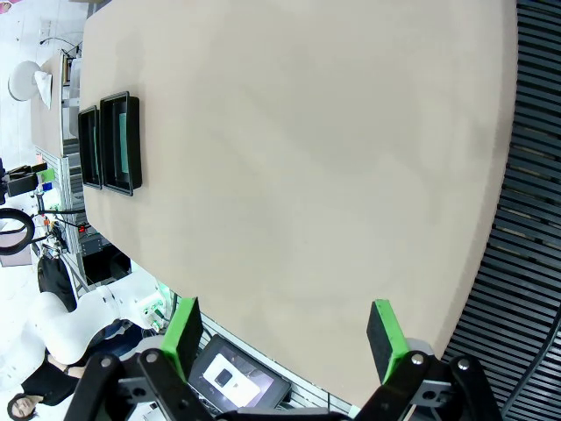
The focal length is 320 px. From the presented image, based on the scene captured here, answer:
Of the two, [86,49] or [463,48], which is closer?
[463,48]

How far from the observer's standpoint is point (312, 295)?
14.11 inches

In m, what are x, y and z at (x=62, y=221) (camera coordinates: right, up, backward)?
(-1.281, -0.011, -1.542)

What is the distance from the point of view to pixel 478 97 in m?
0.20

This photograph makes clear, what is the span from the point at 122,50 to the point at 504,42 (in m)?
0.62

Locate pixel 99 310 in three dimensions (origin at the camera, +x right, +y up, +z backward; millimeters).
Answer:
(-503, -254, -750)

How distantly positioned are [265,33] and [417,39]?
171mm

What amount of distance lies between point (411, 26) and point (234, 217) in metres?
0.30

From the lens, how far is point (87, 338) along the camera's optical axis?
2.250ft

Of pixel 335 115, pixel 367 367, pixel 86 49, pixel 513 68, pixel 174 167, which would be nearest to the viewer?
pixel 513 68

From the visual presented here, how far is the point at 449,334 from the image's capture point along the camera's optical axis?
263 millimetres

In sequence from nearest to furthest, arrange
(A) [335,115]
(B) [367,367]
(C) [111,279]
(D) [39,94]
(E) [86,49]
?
(A) [335,115] → (B) [367,367] → (E) [86,49] → (D) [39,94] → (C) [111,279]

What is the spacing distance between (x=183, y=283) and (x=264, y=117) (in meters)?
0.34

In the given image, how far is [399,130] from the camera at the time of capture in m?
0.25

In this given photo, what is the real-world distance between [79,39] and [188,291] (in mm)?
3307

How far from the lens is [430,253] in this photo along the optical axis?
26.1 cm

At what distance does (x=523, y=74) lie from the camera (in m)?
0.16

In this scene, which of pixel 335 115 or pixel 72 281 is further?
pixel 72 281

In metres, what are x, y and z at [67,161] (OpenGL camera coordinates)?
(-1.194, 0.325, -1.465)

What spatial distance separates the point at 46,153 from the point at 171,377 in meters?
2.23

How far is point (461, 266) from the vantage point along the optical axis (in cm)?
24.5

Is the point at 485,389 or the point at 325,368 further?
the point at 325,368

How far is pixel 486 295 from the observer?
0.709 feet
